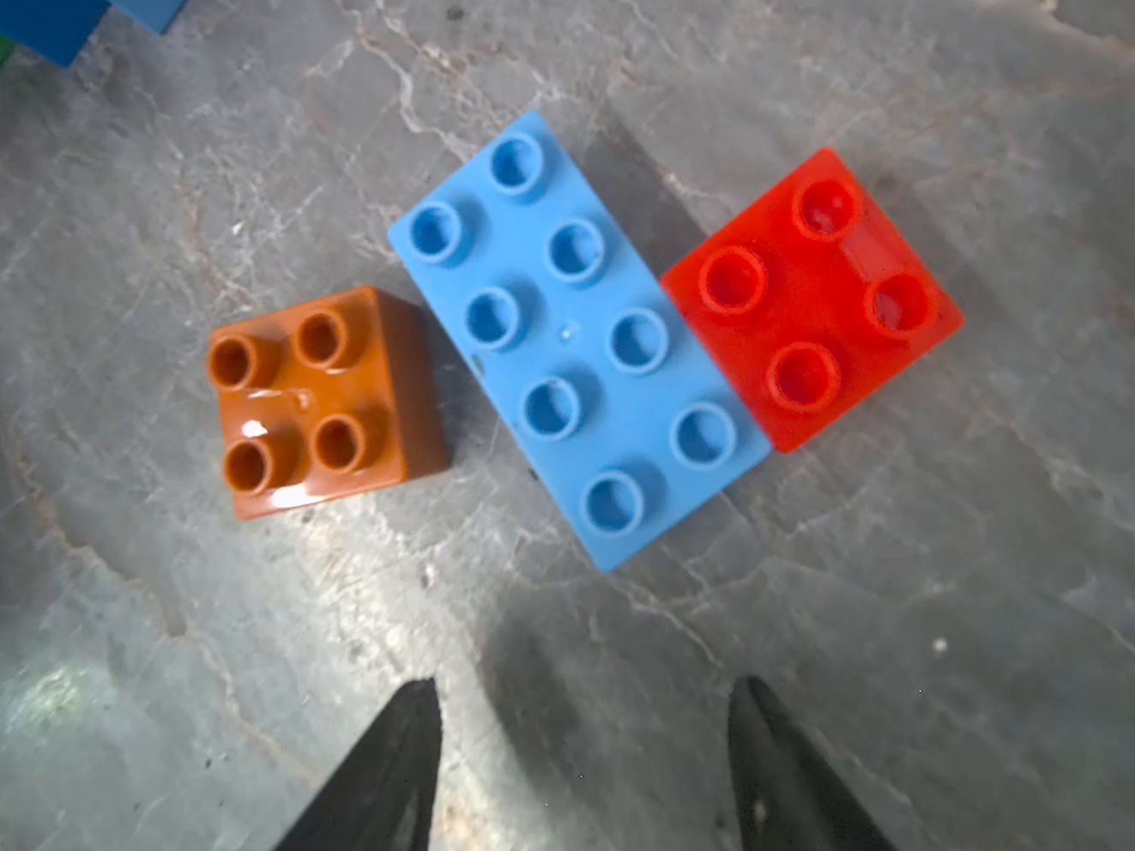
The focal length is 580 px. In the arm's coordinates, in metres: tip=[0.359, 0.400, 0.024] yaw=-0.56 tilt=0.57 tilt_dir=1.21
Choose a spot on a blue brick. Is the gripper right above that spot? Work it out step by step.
Blue brick: at (622, 411)
Where the gripper would land: (591, 681)
Offset right in the picture ≈ 0.007 m
Offset up in the picture ≈ 0.046 m
Picture right, in the arm's axes = (cos(yaw), sin(yaw)) = (cos(-0.56), sin(-0.56)) = (0.847, -0.531)
Picture up, in the arm's axes = (-sin(yaw), cos(yaw)) = (0.531, 0.847)
Move = offset right × picture right + offset up × picture up = 0.007 × (0.847, -0.531) + 0.046 × (0.531, 0.847) = (0.030, 0.035) m
Target = tip + move = (0.359, 0.400) + (0.030, 0.035) = (0.389, 0.435) m
Length of the move = √(0.030² + 0.035²) = 0.046 m
Lined up (within 0.02 m)? 0.046 ≥ 0.02, so no
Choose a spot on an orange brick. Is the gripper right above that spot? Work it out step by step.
Orange brick: at (318, 371)
Where the gripper would land: (591, 681)
Offset right in the picture ≈ -0.044 m
Offset up in the picture ≈ 0.051 m
Picture right, in the arm's axes = (cos(yaw), sin(yaw)) = (cos(-0.56), sin(-0.56)) = (0.847, -0.531)
Picture up, in the arm's axes = (-sin(yaw), cos(yaw)) = (0.531, 0.847)
Move = offset right × picture right + offset up × picture up = -0.044 × (0.847, -0.531) + 0.051 × (0.531, 0.847) = (-0.010, 0.067) m
Target = tip + move = (0.359, 0.400) + (-0.010, 0.067) = (0.349, 0.467) m
Length of the move = √((-0.010)² + 0.067²) = 0.068 m
Lined up (within 0.02 m)? 0.068 ≥ 0.02, so no
